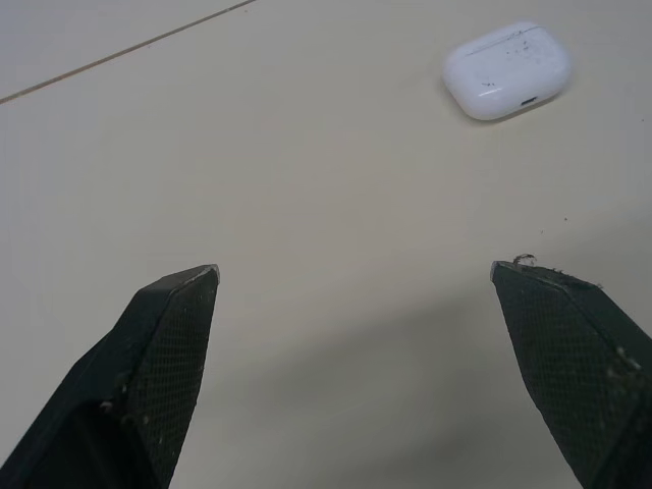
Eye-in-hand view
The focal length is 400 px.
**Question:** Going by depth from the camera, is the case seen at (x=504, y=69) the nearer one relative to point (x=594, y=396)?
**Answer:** no

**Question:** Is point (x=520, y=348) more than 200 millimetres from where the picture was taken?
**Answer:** no

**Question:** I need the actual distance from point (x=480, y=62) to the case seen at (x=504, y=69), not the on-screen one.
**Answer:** 11 millimetres

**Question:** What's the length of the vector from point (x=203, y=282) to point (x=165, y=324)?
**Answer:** 20 millimetres

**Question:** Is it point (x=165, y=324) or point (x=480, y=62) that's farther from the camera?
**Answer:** point (x=480, y=62)

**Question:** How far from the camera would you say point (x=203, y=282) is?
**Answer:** 87 millimetres

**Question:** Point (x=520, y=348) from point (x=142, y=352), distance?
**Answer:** 76 millimetres

